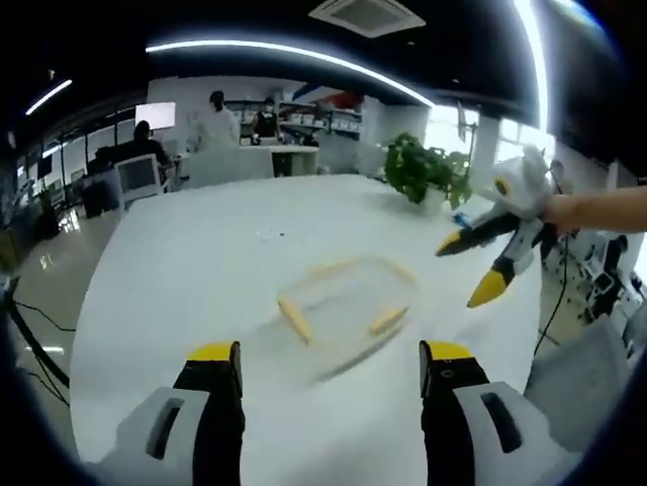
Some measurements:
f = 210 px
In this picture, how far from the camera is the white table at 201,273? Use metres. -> Looks like 0.347 metres.
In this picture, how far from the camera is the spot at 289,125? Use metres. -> Looks like 4.628 metres.
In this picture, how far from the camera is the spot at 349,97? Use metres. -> Looks like 4.885 metres.
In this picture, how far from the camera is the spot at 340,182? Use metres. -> Looks like 1.091 metres.
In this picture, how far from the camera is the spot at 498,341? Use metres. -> Looks like 0.258 metres.
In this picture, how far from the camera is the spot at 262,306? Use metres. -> Looks like 0.307 metres.
